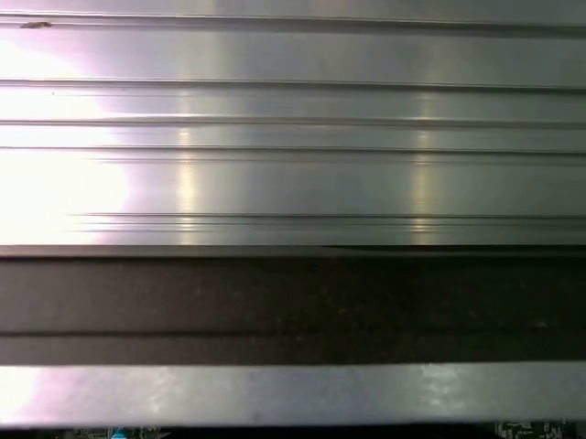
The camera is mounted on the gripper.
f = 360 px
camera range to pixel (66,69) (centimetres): 20.5
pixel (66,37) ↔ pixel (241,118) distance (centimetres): 11.1
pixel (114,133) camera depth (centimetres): 20.8
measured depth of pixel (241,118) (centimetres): 20.6
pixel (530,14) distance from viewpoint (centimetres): 20.1
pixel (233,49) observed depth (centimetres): 20.5
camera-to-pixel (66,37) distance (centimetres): 20.6
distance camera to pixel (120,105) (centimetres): 20.5
